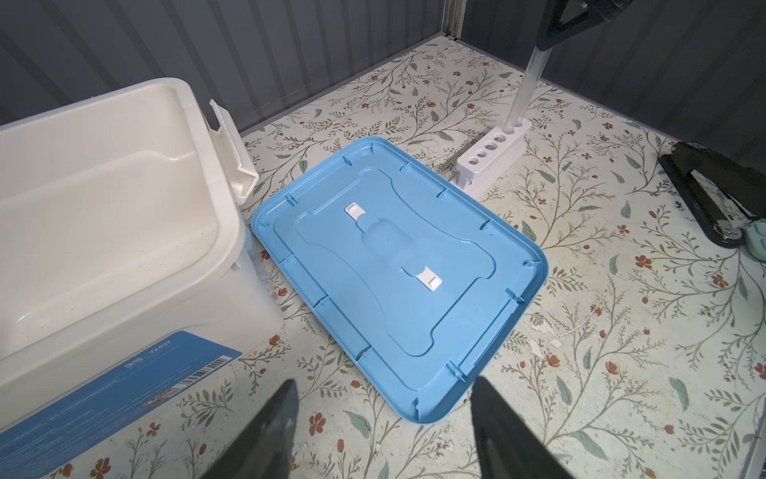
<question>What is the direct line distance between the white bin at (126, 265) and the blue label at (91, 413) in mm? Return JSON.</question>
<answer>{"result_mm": 205}</answer>
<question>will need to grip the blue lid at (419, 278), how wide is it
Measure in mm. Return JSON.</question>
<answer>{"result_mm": 342}</answer>
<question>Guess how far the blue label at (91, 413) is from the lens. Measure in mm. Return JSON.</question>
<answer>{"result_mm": 201}</answer>
